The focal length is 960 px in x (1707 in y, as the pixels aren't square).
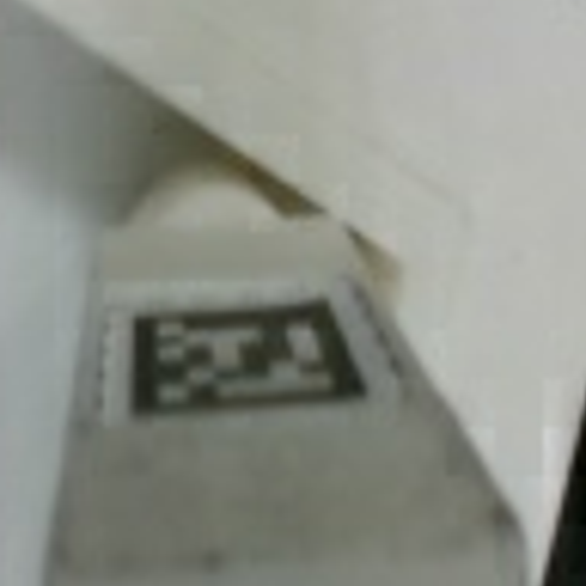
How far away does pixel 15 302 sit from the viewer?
0.145m

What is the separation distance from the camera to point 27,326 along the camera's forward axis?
0.145m

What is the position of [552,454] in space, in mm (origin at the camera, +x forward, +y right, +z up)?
(132, 34, -12)

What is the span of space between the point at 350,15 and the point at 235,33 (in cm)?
1.5

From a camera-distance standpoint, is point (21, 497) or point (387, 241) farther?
point (21, 497)

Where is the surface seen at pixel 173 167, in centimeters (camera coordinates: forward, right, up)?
(14.7, -1.8, 1.1)

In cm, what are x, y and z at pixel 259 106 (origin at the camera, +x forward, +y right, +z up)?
(12.2, -0.4, 1.3)

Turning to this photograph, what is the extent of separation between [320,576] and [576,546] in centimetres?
11.5

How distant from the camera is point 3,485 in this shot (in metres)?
0.147

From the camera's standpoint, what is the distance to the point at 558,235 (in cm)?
13.0

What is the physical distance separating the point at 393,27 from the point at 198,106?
0.084 ft

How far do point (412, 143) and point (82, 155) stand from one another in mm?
51

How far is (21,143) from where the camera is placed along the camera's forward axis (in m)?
0.142

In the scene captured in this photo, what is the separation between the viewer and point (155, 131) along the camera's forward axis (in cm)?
14.6

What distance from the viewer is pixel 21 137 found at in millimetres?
142

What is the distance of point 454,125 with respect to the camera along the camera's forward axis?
12.6cm

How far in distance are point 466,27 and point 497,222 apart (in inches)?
0.59

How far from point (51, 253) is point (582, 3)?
0.255 ft

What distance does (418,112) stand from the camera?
12.5 centimetres
